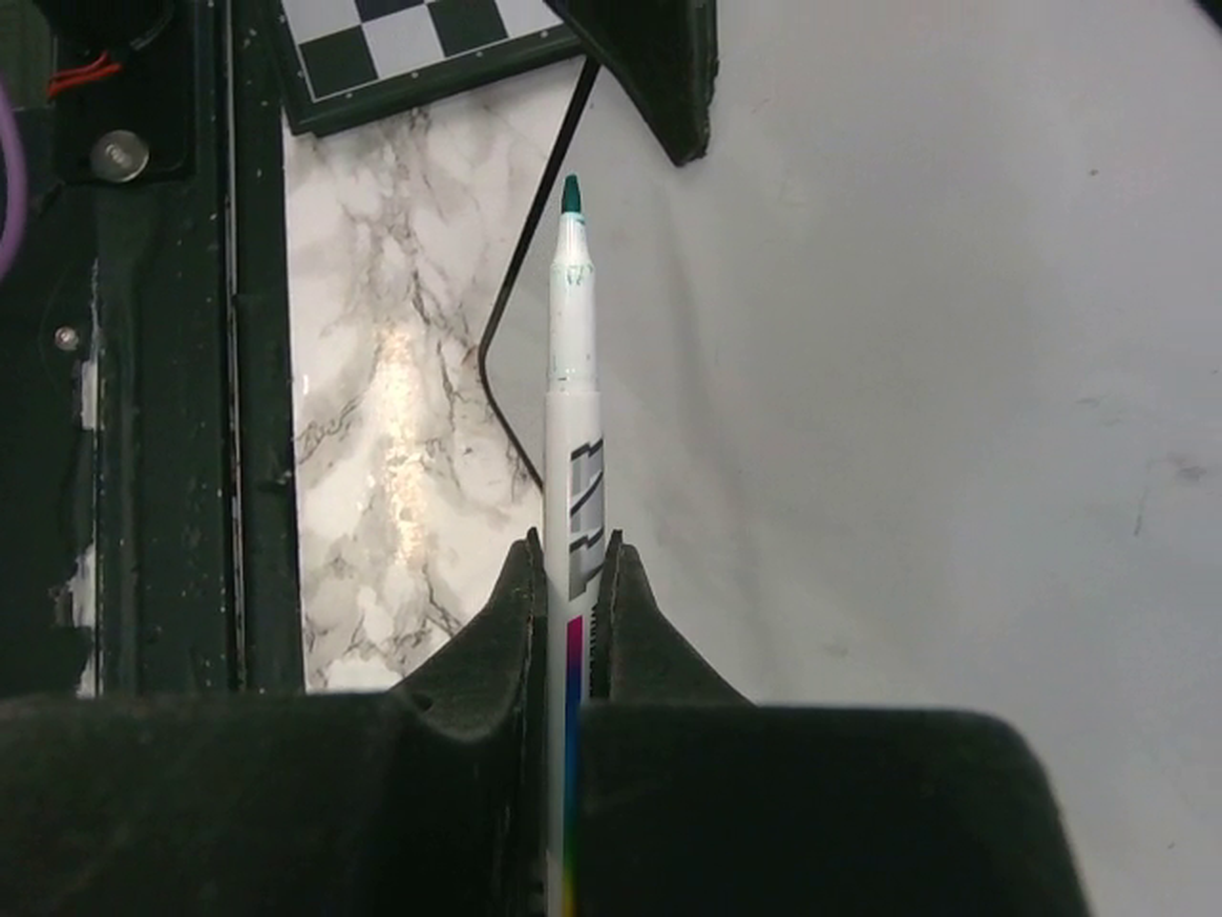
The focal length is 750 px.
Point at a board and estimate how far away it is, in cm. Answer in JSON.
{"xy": [358, 62], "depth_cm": 38.9}
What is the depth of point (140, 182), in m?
0.396
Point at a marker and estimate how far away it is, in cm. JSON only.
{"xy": [575, 539], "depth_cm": 12.0}
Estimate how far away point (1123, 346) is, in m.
0.130
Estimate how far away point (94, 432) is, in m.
0.370
